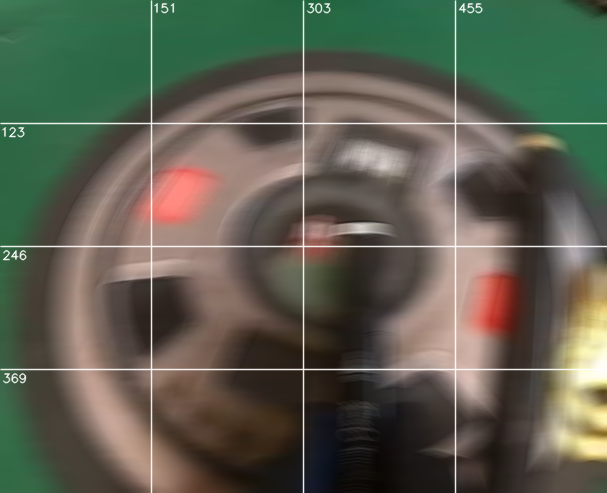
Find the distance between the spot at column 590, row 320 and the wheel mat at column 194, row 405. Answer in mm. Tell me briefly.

Roughly 124 millimetres in a straight line.

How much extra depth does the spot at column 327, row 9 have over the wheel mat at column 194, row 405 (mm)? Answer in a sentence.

It's 120 millimetres deeper.

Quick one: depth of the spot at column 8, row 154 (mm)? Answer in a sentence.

It's roughly 193 millimetres from the lens.

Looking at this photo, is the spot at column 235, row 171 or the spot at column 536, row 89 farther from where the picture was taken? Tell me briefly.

Farther: the spot at column 536, row 89

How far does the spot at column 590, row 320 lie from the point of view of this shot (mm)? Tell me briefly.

Maybe 130 millimetres.

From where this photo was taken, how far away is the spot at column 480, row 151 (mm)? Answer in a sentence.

It's about 183 millimetres away.

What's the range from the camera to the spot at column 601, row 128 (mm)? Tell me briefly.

198 millimetres or so.

